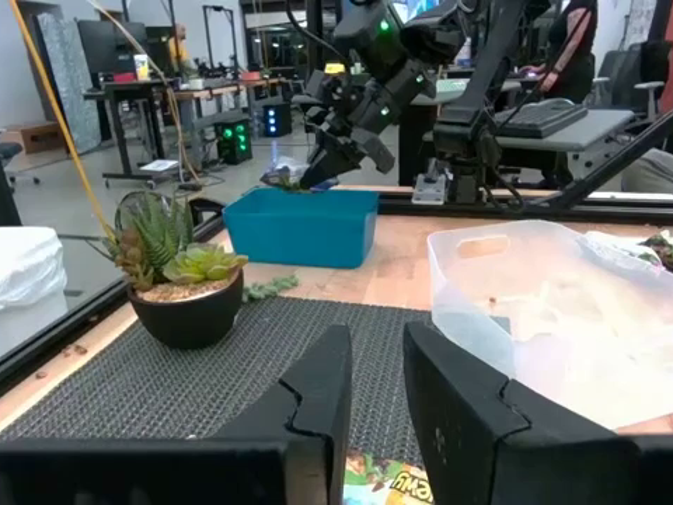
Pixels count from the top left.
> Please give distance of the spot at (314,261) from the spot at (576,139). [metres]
Estimated: 0.692 m.
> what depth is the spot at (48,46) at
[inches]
Roughly 148.0 in.
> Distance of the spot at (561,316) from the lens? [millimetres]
It's about 438 mm away.
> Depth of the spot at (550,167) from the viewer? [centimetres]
Approximately 96.2 cm.
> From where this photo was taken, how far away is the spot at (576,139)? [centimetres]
Approximately 94.0 cm.
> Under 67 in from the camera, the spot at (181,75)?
No.
